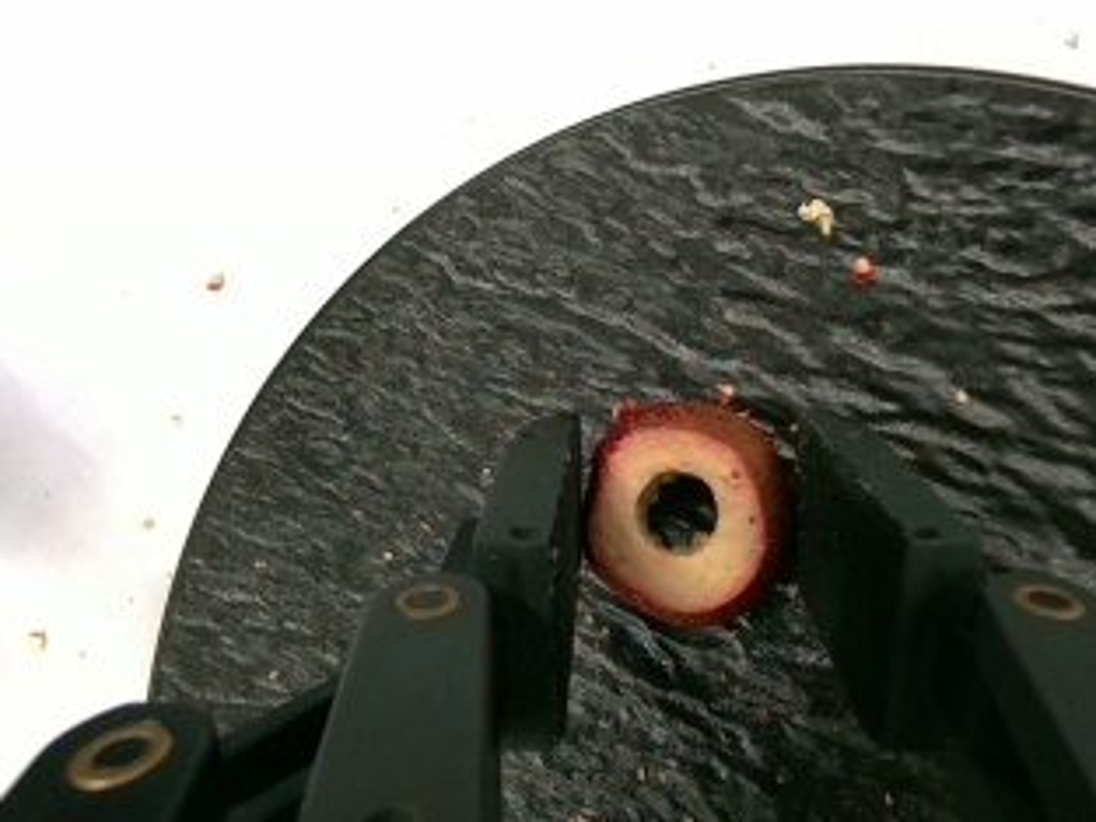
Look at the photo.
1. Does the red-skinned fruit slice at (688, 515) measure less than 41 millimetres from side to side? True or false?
true
